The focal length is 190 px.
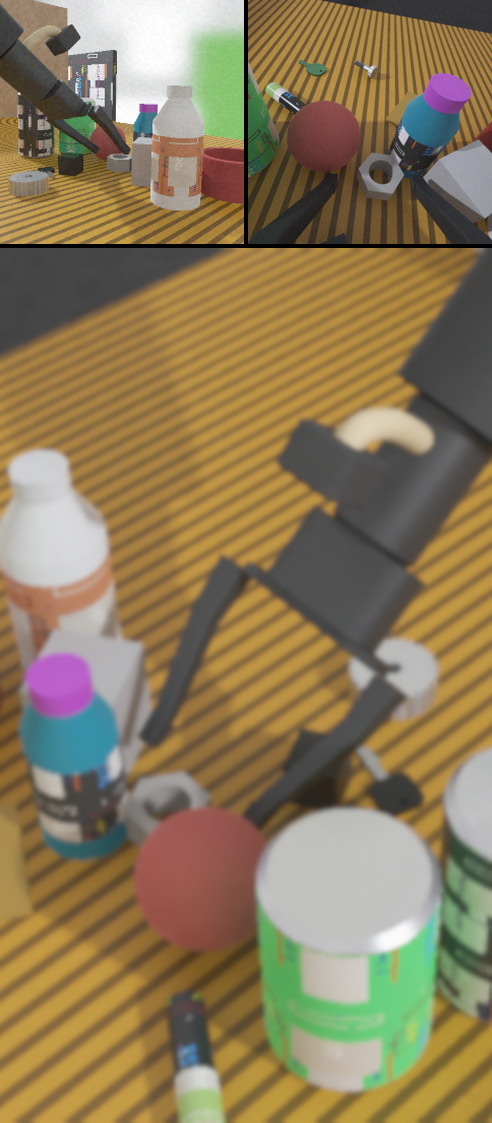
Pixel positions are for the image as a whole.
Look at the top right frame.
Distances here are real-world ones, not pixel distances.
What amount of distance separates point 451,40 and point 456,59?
0.08 meters

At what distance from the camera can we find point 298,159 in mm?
160

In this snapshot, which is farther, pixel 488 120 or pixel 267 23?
pixel 267 23

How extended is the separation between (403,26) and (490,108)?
271mm

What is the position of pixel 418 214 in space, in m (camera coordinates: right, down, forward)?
(0.046, 0.088, 0.180)

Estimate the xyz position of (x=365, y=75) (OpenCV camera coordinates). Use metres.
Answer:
(-0.008, -0.075, 0.303)

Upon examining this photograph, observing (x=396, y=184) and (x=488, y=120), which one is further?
(x=488, y=120)

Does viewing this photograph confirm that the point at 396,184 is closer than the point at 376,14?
Yes

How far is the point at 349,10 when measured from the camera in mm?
450

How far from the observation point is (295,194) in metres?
0.18

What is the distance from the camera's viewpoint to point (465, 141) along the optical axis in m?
0.24

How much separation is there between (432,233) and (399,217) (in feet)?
0.11

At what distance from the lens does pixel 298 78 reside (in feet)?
0.91

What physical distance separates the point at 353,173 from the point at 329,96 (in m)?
0.12

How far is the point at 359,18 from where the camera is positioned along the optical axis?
0.43 m

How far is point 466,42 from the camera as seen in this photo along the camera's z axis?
0.43 meters

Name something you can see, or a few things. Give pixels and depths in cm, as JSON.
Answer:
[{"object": "nut", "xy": [384, 165], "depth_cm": 19.5}, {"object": "bottle", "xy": [429, 123], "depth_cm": 14.0}, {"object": "bolt", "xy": [370, 70], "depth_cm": 28.7}, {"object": "ball", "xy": [323, 136], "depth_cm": 14.9}, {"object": "battery", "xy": [285, 97], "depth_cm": 22.6}, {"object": "block", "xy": [473, 181], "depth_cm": 14.4}]

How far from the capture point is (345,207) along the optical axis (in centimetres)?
17.5
